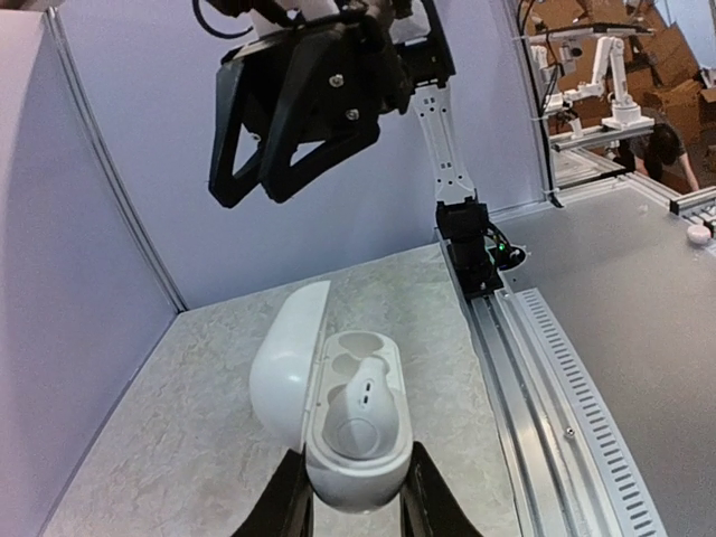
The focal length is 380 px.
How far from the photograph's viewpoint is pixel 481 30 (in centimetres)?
66.9

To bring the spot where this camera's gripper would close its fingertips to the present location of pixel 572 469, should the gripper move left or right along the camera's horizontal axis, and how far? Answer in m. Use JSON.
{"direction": "right", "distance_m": 0.216}

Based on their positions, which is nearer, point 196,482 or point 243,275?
point 196,482

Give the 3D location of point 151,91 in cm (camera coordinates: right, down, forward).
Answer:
(-48.6, -41.1, 75.9)

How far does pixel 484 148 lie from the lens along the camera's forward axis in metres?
0.786

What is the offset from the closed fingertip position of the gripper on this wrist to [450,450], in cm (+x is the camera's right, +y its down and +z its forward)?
(10.5, 15.4, 28.6)

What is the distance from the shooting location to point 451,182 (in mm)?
575

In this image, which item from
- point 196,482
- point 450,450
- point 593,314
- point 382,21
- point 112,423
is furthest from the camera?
point 112,423

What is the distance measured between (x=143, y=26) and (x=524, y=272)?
0.982 m

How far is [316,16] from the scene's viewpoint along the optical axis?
0.168 metres

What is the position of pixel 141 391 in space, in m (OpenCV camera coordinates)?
(-0.444, 0.265, 0.678)

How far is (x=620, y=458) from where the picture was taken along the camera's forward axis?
0.928ft

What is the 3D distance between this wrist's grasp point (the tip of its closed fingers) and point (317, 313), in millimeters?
41

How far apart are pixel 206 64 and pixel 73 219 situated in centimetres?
46.8

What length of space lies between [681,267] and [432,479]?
64.4 cm

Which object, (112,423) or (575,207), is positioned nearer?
(112,423)

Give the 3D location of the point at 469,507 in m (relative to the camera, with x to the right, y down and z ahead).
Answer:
(0.112, 0.239, 0.310)

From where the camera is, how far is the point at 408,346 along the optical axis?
22.10 inches

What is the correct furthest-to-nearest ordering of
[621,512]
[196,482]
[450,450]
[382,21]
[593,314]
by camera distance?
1. [593,314]
2. [196,482]
3. [450,450]
4. [621,512]
5. [382,21]

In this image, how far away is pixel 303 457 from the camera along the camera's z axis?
0.079 metres

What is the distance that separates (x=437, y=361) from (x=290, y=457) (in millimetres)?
457

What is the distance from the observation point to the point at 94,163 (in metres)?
0.803

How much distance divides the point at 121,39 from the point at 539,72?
974 millimetres

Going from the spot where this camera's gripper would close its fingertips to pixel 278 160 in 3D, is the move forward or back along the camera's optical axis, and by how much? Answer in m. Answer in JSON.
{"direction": "forward", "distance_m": 0.060}

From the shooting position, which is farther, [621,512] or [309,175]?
[621,512]

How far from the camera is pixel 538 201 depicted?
2.721 ft

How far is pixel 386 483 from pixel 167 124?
0.939 meters
